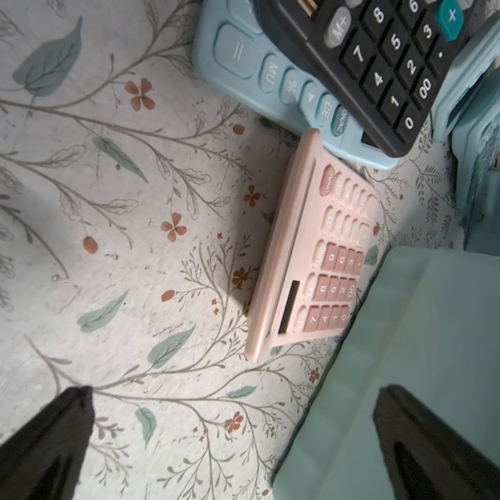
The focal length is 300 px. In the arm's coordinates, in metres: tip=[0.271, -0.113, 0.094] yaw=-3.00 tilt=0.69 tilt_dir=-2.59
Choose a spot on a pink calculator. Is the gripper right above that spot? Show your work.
Pink calculator: at (321, 237)
Going straight down, the gripper lands at: (137, 306)
Error right in the image ≈ 0.107 m
Error up in the image ≈ 0.025 m
Image right, in the arm's axes = (cos(yaw), sin(yaw)) = (cos(-3.00), sin(-3.00)) = (-0.990, -0.141)
Image up, in the arm's axes = (-sin(yaw), cos(yaw)) = (0.141, -0.990)
Move = error right × image right + error up × image up = 0.107 × (-0.990, -0.141) + 0.025 × (0.141, -0.990) = (-0.102, -0.040) m
Goal = tip + move = (0.271, -0.113) + (-0.102, -0.040) = (0.169, -0.153) m
Length of the move = √((-0.102)² + (-0.040)²) = 0.110 m
Lined up (within 0.02 m)? 0.110 ≥ 0.02, so no
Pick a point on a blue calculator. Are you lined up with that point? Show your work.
Blue calculator: at (237, 59)
Going straight down, the gripper lands at: (137, 306)
Error right in the image ≈ 0.051 m
Error up in the image ≈ 0.114 m
Image right, in the arm's axes = (cos(yaw), sin(yaw)) = (cos(-3.00), sin(-3.00)) = (-0.990, -0.141)
Image up, in the arm's axes = (-sin(yaw), cos(yaw)) = (0.141, -0.990)
Move = error right × image right + error up × image up = 0.051 × (-0.990, -0.141) + 0.114 × (0.141, -0.990) = (-0.034, -0.120) m
Goal = tip + move = (0.271, -0.113) + (-0.034, -0.120) = (0.237, -0.233) m
Length of the move = √((-0.034)² + (-0.120)²) = 0.125 m
Lined up (within 0.02 m)? 0.125 ≥ 0.02, so no
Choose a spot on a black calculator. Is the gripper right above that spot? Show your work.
Black calculator: at (369, 22)
Going straight down, the gripper lands at: (137, 306)
Error right in the image ≈ 0.101 m
Error up in the image ≈ 0.130 m
Image right, in the arm's axes = (cos(yaw), sin(yaw)) = (cos(-3.00), sin(-3.00)) = (-0.990, -0.141)
Image up, in the arm's axes = (-sin(yaw), cos(yaw)) = (0.141, -0.990)
Move = error right × image right + error up × image up = 0.101 × (-0.990, -0.141) + 0.130 × (0.141, -0.990) = (-0.082, -0.143) m
Goal = tip + move = (0.271, -0.113) + (-0.082, -0.143) = (0.189, -0.256) m
Length of the move = √((-0.082)² + (-0.143)²) = 0.165 m
Lined up (within 0.02 m)? 0.165 ≥ 0.02, so no
